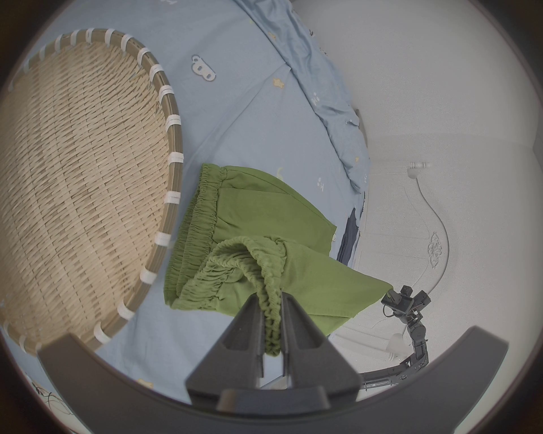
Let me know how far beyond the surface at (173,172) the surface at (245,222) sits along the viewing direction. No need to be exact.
Roughly 13 cm farther from the camera.
